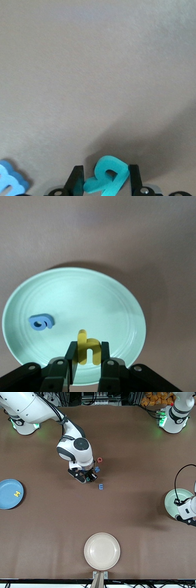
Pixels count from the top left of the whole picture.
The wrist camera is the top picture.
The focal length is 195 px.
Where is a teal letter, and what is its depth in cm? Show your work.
Pixel: (106, 178)
Endpoints: (99, 191), (119, 159)
Size in the image = sqrt((119 - 99)**2 + (191 - 159)**2) = 38 px
Actual size ~ 3.0 cm
Depth = focal length * actual size / size in the image = 195 * 3.0 / 38 = 15.4 cm
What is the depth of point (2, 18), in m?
0.16
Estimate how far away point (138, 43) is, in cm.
15.4
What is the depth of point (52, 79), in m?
0.16
